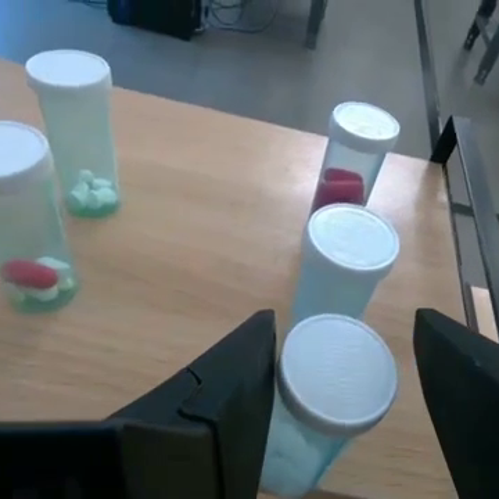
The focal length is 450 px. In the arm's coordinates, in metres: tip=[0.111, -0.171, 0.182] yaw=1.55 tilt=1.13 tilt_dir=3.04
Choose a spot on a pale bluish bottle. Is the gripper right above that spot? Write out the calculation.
Pale bluish bottle: pixel (336, 373)
Going straight down, the gripper lands at: (313, 422)
Gap right in the picture ≈ -0.007 m (measured in the arm's xy plane; from this camera angle, the point appears right of the landing spot)
Gap up in the picture ≈ -0.017 m (measured in the arm's xy plane; from this camera angle, the point appears above the landing spot)
Picture right, in the arm's axes = (cos(yaw), sin(yaw)) = (cos(1.55), sin(1.55)) = (0.021, 1.000)
Picture up, in the arm's axes = (-sin(yaw), cos(yaw)) = (-1.000, 0.021)
Move = gap right × picture right + gap up × picture up = -0.007 × (0.021, 1.000) + (-0.017) × (-1.000, 0.021) = (0.017, -0.007) m
New position = tip + move = (0.111, -0.171) + (0.017, -0.007) = (0.128, -0.178) m
Length of the move = √(0.017² + (-0.007)²) = 0.018 m
Lined up (within 0.02 m)? 0.018 < 0.02, so yes
